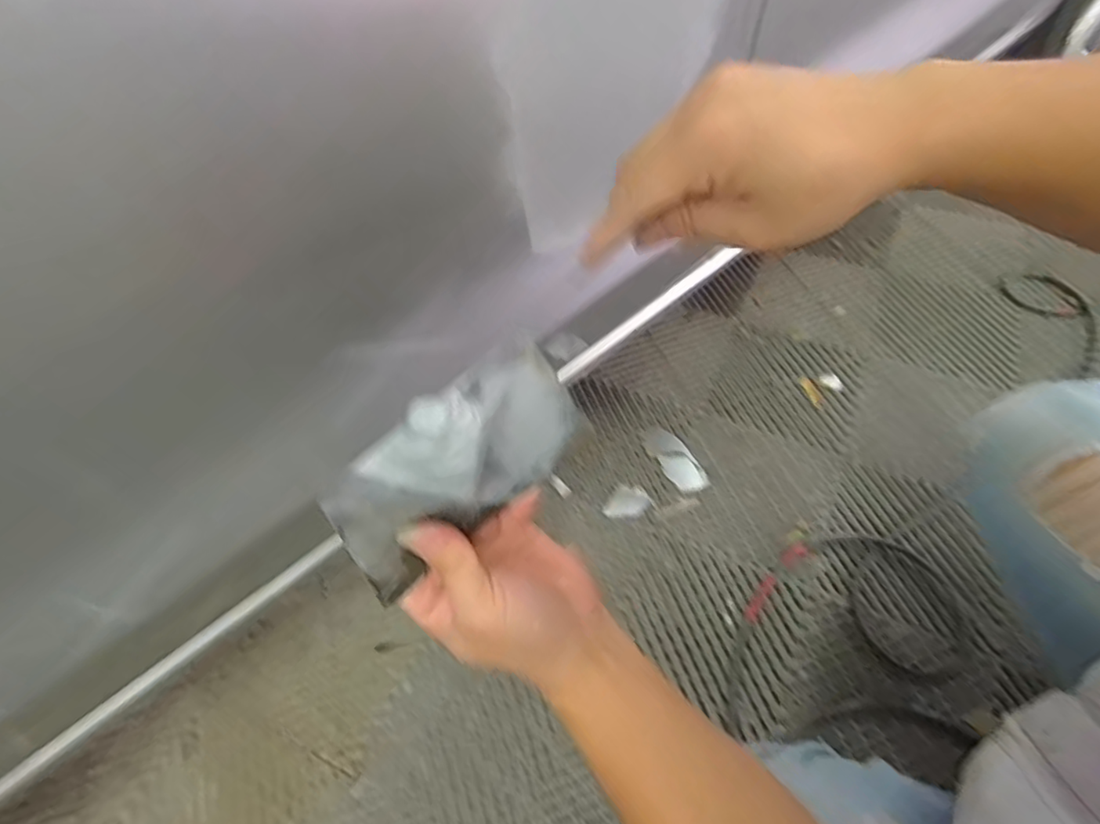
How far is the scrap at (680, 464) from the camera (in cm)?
87.9
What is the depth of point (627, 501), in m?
0.842
